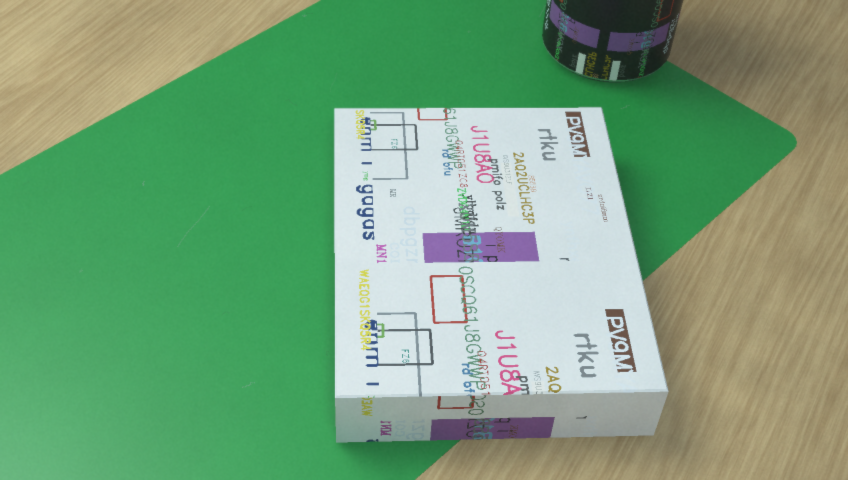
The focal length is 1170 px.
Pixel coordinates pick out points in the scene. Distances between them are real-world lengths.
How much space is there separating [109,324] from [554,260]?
20.1 cm

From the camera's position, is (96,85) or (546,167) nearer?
(546,167)

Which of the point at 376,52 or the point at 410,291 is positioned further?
the point at 376,52

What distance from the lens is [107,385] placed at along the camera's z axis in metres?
0.500

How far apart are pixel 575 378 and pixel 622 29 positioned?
22.8 centimetres

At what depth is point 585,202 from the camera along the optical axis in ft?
1.768

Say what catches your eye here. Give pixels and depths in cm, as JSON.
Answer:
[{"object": "box", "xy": [487, 279], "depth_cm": 50.5}]

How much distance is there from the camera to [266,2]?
0.688 meters

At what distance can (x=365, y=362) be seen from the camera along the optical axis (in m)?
0.472

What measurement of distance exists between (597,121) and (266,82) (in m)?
0.185

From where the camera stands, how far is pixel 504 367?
0.473 m

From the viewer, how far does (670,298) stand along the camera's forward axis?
0.546 metres

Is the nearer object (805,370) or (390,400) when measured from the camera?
(390,400)

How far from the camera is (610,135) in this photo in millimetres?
621

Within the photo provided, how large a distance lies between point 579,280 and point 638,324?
0.108ft

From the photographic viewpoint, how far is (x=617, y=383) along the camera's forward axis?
470 millimetres

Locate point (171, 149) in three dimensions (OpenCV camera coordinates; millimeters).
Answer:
(-130, -47, 600)

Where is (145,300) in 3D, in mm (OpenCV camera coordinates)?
(-127, 28, 532)
